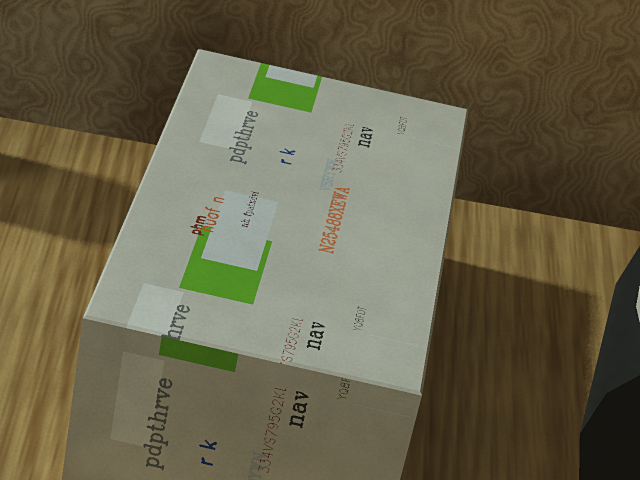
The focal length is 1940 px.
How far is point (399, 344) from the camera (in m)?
0.565
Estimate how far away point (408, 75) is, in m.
0.806
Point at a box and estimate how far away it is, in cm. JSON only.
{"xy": [269, 285], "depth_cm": 57.8}
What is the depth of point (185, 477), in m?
0.577
